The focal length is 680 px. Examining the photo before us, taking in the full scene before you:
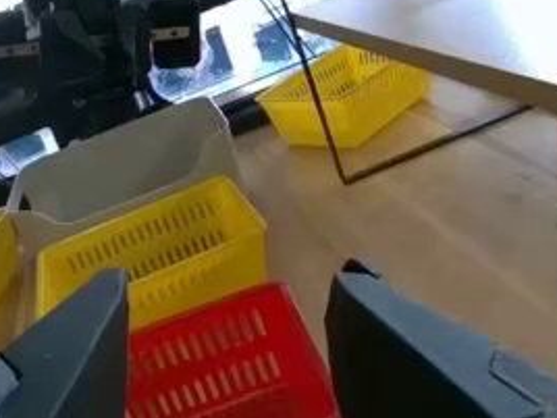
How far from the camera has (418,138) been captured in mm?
623

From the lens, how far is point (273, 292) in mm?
361

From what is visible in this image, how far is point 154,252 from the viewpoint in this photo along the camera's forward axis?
521 millimetres

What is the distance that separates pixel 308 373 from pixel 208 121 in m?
0.36

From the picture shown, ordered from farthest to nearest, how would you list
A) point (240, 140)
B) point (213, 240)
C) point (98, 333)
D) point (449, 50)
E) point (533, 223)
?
point (240, 140)
point (213, 240)
point (533, 223)
point (449, 50)
point (98, 333)

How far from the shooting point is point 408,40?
1.174 ft

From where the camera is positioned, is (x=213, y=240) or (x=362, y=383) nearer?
(x=362, y=383)

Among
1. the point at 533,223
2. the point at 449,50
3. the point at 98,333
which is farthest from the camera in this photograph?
the point at 533,223

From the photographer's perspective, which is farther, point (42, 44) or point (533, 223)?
point (42, 44)

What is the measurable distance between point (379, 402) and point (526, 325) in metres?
0.31

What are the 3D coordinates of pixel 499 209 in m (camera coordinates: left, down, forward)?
(-0.145, -0.001, 0.482)

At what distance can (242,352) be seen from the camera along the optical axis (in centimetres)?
36.8

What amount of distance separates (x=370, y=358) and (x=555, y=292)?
12.94 inches

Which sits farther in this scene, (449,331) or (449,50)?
(449,50)

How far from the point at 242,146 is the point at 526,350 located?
43.5 cm

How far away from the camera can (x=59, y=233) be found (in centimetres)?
52.7

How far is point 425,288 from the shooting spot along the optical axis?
0.42 m

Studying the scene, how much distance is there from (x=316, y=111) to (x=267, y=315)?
0.29 meters

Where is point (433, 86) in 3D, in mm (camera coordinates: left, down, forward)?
(-158, -129, 736)

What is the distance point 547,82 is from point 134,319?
27.2 centimetres

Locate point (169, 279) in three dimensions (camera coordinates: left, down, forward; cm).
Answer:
(6.9, 4.4, 41.7)

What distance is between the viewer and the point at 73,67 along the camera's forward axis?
1.797 ft

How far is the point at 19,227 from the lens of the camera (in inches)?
20.93
